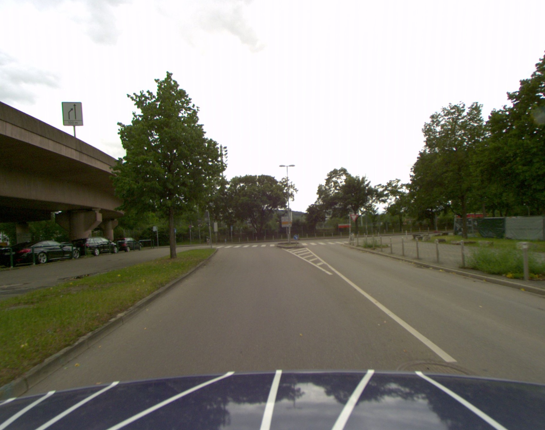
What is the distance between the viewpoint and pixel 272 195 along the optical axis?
4816cm

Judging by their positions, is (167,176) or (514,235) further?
(514,235)

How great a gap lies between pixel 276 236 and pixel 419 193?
35.1 meters

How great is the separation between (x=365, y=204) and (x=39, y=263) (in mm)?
49695

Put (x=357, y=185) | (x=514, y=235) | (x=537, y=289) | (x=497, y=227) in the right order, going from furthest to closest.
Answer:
(x=357, y=185), (x=497, y=227), (x=514, y=235), (x=537, y=289)

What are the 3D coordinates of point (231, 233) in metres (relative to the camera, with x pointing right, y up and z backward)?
(-8.73, -3.94, -58.11)

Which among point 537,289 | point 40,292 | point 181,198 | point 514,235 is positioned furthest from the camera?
point 514,235

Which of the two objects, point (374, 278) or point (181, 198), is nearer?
point (374, 278)

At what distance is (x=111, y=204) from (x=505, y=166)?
3788cm

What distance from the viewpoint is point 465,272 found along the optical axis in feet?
27.9

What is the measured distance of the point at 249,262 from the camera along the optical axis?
15.0 metres

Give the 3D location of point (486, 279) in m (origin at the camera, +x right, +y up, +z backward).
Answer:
(6.04, -1.80, -7.38)

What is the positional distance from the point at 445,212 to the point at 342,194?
68.6 ft

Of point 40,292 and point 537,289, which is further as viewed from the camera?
point 40,292

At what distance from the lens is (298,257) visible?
1663 cm

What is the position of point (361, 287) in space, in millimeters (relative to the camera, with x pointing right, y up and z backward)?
(2544, -2080, -7569)

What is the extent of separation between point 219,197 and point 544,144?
43.2m

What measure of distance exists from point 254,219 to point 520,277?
1914 inches

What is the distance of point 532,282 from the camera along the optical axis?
21.2 ft

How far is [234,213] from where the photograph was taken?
57.7 metres

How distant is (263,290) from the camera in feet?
24.9

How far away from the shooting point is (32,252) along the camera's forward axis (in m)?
14.4

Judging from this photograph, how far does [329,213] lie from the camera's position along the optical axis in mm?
54376
